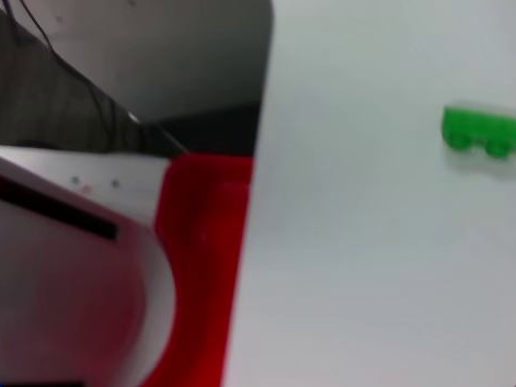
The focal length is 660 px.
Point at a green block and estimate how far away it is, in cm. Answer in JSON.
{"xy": [496, 133], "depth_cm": 26.8}
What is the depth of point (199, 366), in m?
0.69
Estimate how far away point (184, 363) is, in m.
0.69
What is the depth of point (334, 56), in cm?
30.2
